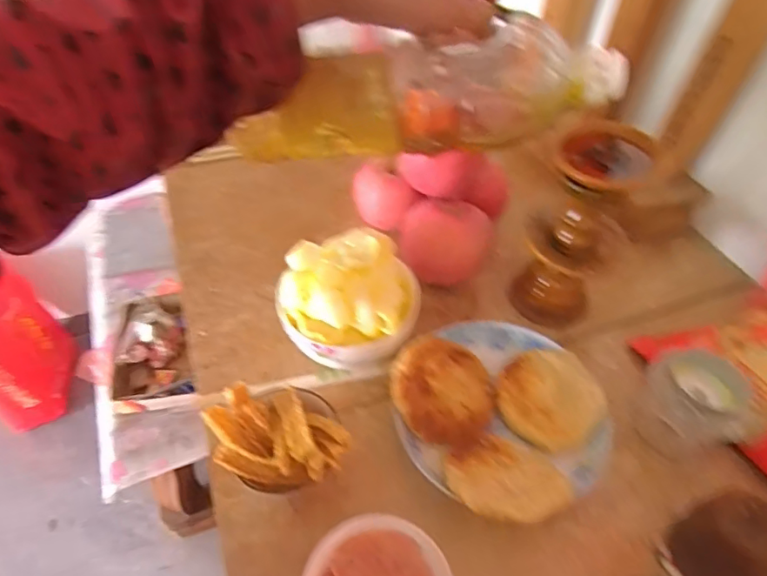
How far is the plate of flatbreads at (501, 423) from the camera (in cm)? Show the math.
Opposite edges: (395, 423), (612, 423)
True size ≈ 18.5 cm
Size in pixels = 612 - 395 = 217 px
Focal length ≈ 530 px
Depth = focal length × true size / size in pixels = 530 × 18.5 / 217 = 45.2 cm
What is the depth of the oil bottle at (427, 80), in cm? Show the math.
Opposite edges: (231, 145), (622, 55)
True size ≈ 29.1 cm
Size in pixels = √((622 - 231)² + (145 - 55)²) = 401 px
Depth = focal length × true size / size in pixels = 530 × 29.1 / 401 = 38.5 cm
